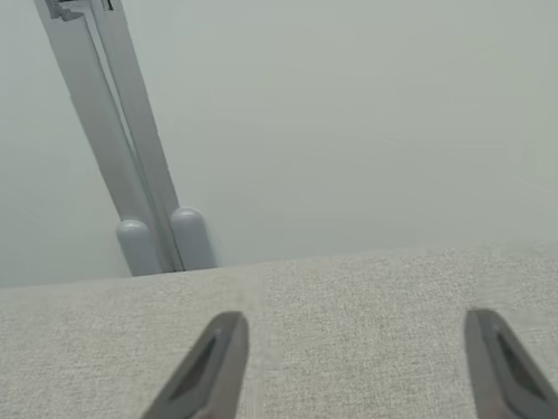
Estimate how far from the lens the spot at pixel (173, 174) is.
Roughly 65.6 cm from the viewpoint.
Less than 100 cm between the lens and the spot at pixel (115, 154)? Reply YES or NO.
YES.
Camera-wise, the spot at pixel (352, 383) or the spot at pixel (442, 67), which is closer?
The spot at pixel (352, 383) is closest.
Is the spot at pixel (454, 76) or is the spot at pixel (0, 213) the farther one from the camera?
The spot at pixel (0, 213) is further away.
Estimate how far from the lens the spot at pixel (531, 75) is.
About 56.6 cm from the camera.
